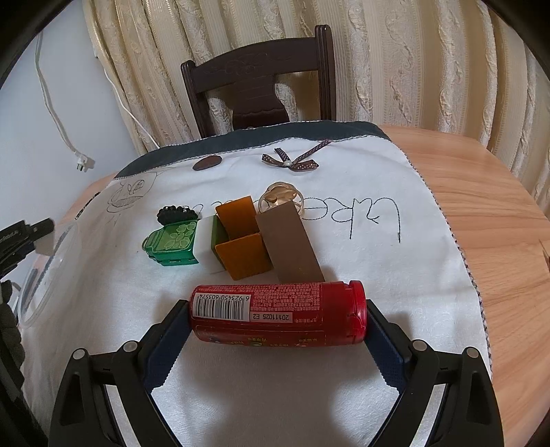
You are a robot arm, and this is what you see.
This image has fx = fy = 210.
Q: Need the farther of the orange block at (241, 241) and the barcode label from the camera.
A: The orange block
Q: I need the width of the barcode label.
A: Around 0.013 meters
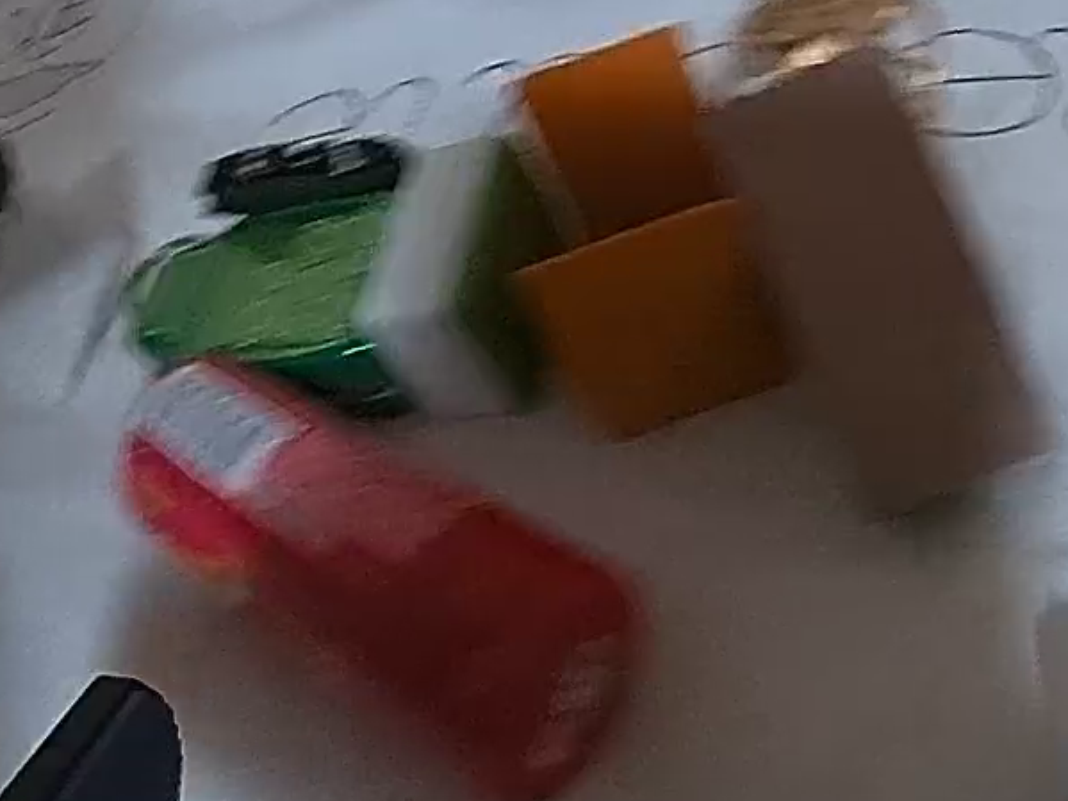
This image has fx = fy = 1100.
Q: I need the width of the red can.
A: Around 0.028 meters
